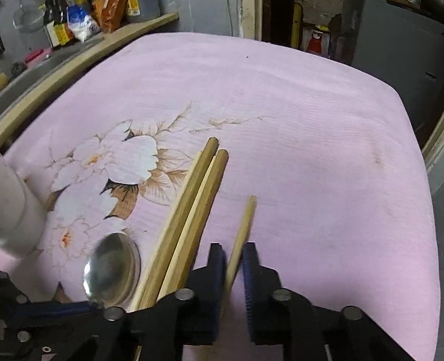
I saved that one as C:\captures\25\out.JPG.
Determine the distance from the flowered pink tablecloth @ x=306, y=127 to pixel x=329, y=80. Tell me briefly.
It comes to 10.8 cm.

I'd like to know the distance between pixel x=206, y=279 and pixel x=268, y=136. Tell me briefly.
Roughly 12.8 cm.

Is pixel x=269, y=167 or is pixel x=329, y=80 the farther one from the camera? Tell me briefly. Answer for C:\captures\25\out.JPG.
That would be pixel x=329, y=80.

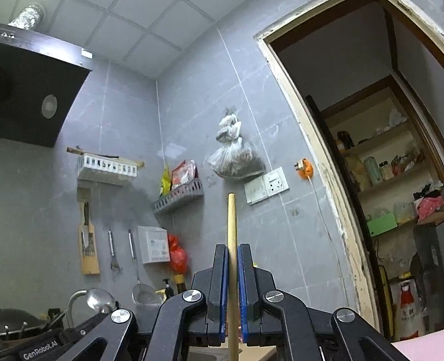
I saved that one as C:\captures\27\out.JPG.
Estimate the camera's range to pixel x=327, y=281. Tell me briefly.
I'd estimate 63.4 cm.

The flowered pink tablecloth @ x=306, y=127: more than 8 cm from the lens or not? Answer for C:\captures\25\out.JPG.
yes

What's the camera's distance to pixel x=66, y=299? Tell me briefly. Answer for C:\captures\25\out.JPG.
The depth is 10.8 cm.

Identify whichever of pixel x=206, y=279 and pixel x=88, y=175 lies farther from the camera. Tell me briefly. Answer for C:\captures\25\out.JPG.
Pixel x=88, y=175, I'd say.

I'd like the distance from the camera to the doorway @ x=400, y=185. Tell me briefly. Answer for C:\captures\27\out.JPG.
Maybe 151.1 cm.

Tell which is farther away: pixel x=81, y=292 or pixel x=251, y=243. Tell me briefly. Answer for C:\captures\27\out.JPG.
Pixel x=251, y=243.

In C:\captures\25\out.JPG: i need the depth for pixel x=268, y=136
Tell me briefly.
Roughly 18.3 cm.

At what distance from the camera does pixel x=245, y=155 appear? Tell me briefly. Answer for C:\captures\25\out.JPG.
The depth is 17.2 cm.

